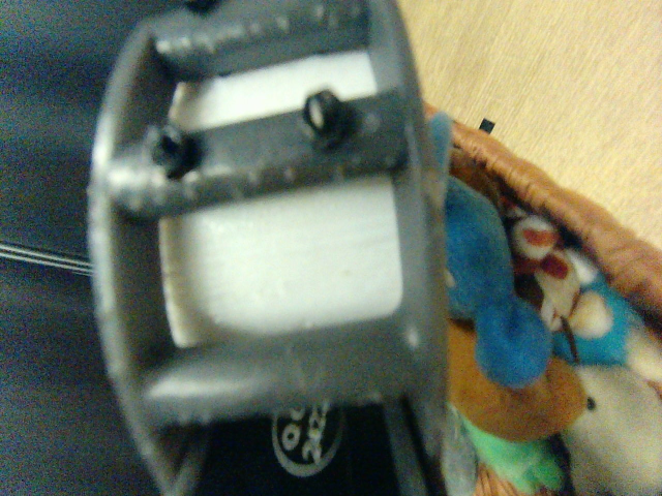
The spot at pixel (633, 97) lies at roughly 12.1 centimetres from the camera.
